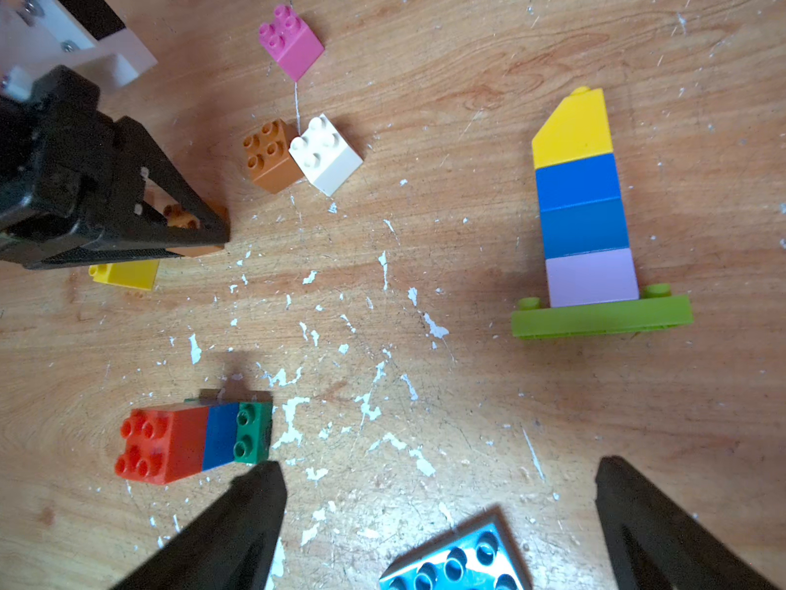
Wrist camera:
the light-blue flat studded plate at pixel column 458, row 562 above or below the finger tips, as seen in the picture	Below.
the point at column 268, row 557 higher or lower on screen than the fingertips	Lower.
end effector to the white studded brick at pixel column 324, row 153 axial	15.0 cm.
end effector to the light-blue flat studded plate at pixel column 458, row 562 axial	1.7 cm.
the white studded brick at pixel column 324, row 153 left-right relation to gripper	Left.
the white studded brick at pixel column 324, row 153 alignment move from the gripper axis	Left by 7.1 cm, up by 6.6 cm.
